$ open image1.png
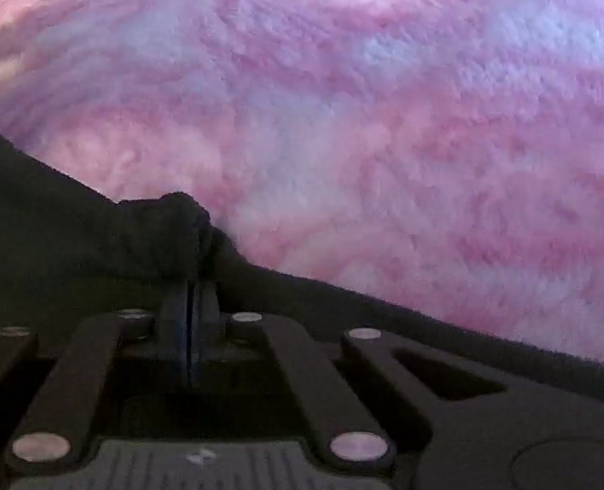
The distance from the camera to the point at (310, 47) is 6.9 inches.
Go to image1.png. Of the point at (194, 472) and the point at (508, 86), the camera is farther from the point at (508, 86).
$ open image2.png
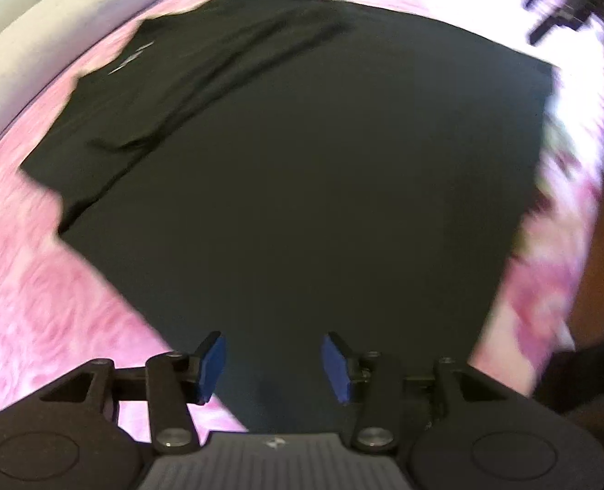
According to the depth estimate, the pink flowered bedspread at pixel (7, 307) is 10.3 inches from the camera.
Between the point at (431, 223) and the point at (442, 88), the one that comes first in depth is the point at (431, 223).
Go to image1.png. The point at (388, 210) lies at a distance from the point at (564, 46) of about 3.5 inches.
